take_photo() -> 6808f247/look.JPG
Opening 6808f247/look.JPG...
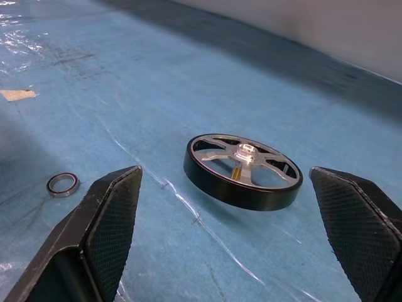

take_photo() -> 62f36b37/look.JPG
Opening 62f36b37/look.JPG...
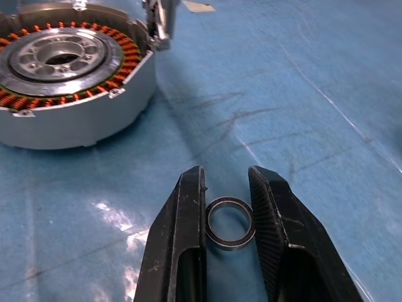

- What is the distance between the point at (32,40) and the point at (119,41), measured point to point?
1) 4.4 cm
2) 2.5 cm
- 1)
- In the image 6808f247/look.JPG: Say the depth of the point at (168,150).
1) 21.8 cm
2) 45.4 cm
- 1)
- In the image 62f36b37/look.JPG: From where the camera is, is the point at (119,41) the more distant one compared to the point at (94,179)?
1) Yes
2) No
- 1)
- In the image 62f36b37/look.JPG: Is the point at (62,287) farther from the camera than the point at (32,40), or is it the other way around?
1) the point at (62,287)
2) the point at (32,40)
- 2)
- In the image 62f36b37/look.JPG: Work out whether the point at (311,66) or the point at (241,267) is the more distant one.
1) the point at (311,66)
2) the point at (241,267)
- 1)
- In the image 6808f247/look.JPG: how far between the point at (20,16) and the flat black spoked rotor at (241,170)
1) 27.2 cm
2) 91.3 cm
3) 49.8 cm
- 3)
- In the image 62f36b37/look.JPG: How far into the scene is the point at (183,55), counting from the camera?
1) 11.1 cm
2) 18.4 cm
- 2)
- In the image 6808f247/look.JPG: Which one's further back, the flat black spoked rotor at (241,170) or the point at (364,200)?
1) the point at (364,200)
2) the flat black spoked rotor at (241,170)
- 2)
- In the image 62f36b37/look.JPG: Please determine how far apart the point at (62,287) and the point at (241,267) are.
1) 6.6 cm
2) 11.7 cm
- 1)
